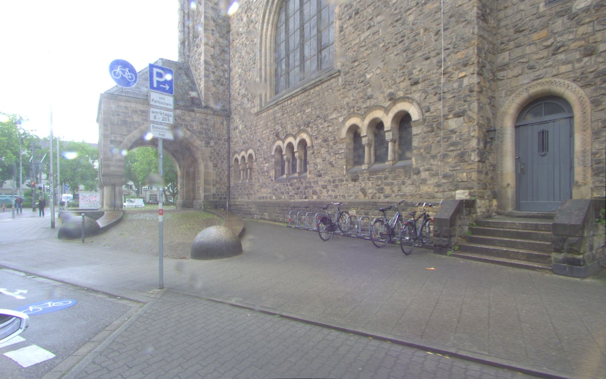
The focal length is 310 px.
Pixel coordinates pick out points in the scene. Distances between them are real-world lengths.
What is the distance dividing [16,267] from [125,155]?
11435 mm

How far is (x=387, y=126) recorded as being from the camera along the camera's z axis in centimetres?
982

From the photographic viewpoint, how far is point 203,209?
1967cm

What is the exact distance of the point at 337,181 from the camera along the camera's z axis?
11.8m

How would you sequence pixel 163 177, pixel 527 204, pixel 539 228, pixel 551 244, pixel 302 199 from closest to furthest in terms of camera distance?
pixel 551 244 < pixel 539 228 < pixel 527 204 < pixel 302 199 < pixel 163 177

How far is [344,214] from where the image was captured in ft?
34.9

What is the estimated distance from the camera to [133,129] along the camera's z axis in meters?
17.5

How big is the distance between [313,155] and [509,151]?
7095 millimetres

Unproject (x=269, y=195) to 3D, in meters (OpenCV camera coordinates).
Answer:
(-1.78, 0.01, 16.20)

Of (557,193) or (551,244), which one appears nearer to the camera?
(551,244)

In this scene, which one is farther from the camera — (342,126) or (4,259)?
(342,126)

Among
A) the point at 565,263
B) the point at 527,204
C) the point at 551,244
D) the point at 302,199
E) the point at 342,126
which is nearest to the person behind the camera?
the point at 565,263

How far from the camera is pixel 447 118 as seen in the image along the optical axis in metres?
8.20

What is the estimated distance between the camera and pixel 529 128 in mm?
7831

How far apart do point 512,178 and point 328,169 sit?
6172mm

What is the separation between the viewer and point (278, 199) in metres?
15.4

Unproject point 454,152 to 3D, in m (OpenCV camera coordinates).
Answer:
(3.93, -1.07, 8.05)

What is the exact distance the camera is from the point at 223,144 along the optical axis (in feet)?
67.3

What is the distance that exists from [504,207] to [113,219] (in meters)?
14.8

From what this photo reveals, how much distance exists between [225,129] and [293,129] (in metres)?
7.90

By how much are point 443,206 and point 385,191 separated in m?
2.70

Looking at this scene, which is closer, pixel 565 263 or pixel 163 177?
pixel 565 263

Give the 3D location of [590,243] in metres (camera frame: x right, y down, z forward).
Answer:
(4.72, 0.76, 5.09)
